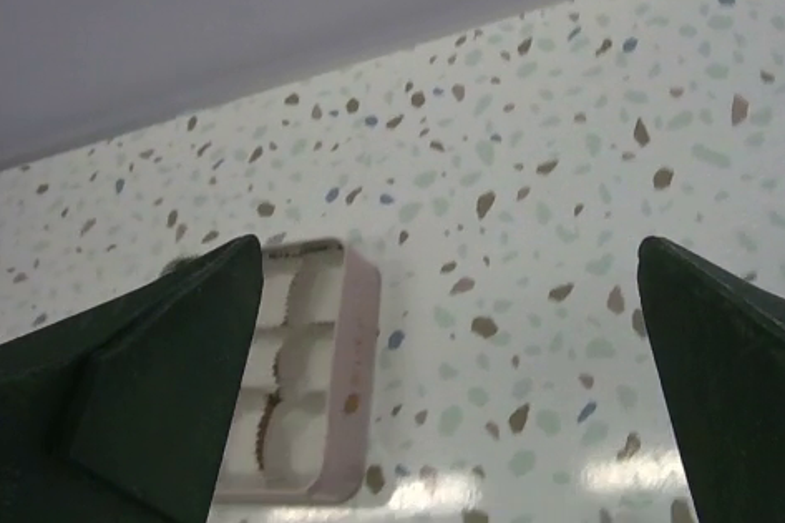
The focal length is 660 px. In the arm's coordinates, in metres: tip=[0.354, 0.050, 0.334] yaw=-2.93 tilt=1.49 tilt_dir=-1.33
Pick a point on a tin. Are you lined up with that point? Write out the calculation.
Tin: pixel (301, 381)
Where the gripper would land if lowered straight down: (635, 485)
Offset right in the image ≈ -0.225 m
Offset up in the image ≈ 0.079 m
Image right, in the arm's axes = (cos(yaw), sin(yaw)) = (cos(-2.93), sin(-2.93)) = (-0.978, -0.210)
Image up, in the arm's axes = (-sin(yaw), cos(yaw)) = (0.210, -0.978)
Move = offset right · image right + offset up · image up = -0.225 · (-0.978, -0.210) + 0.079 · (0.210, -0.978) = (0.237, -0.030) m
Goal = tip + move = (0.354, 0.050) + (0.237, -0.030) = (0.591, 0.020) m
Length of the move = √(0.237² + (-0.030)²) = 0.239 m
Lined up (within 0.02 m)? 0.239 ≥ 0.02, so no
